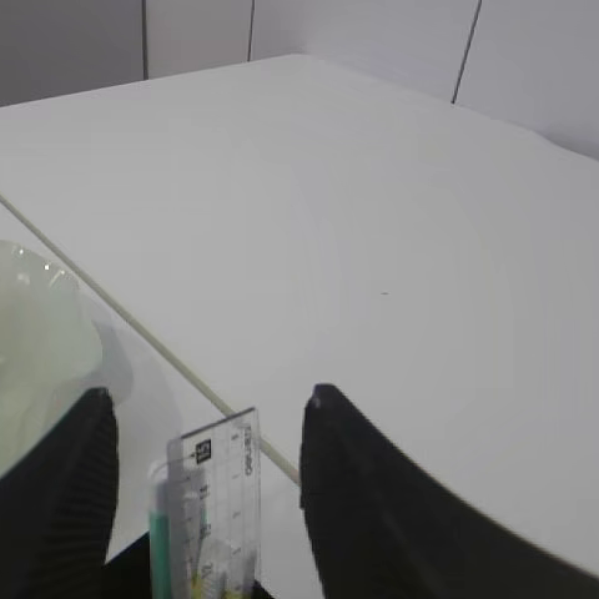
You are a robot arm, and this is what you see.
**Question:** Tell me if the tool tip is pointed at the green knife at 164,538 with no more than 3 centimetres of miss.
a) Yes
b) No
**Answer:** b

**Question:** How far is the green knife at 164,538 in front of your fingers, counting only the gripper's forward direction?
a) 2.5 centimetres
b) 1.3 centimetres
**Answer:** b

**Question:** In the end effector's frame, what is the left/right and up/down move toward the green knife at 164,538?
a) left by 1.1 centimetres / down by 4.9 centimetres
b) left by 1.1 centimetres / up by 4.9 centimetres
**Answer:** a

